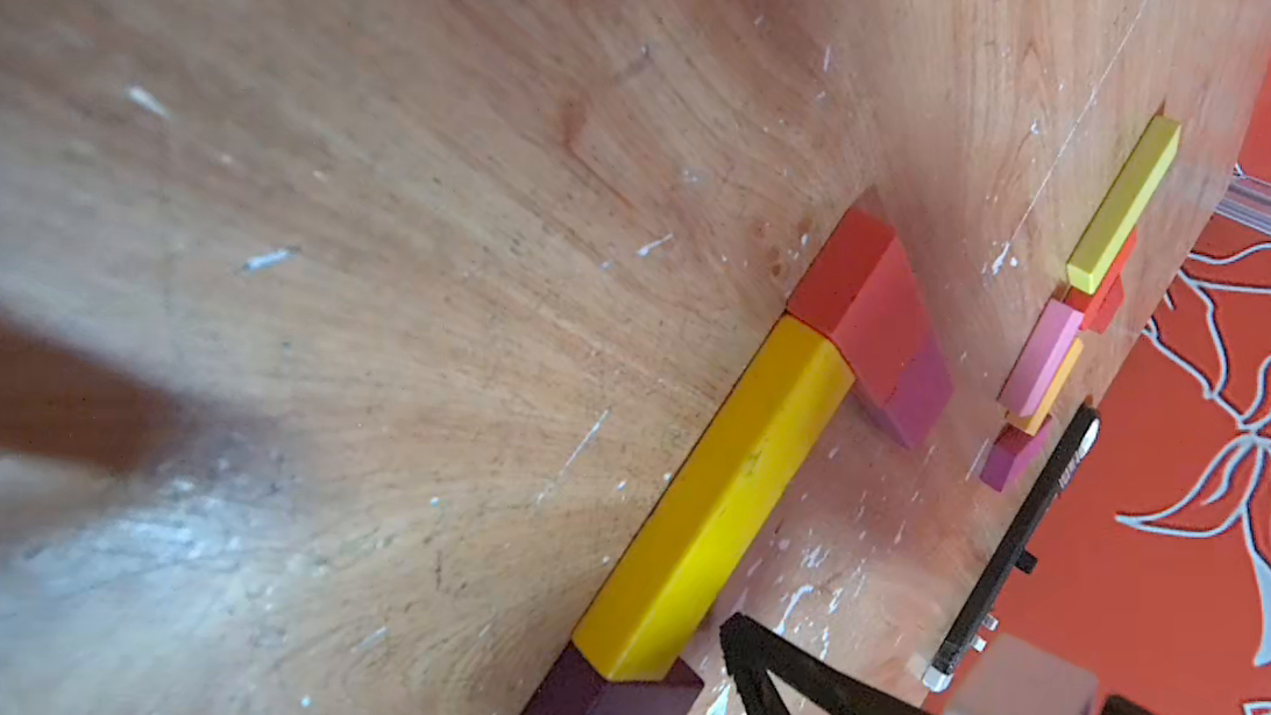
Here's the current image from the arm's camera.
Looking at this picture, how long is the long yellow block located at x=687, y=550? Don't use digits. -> Nine centimetres
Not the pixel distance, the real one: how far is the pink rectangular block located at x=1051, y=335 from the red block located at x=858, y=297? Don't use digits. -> Twenty-six centimetres
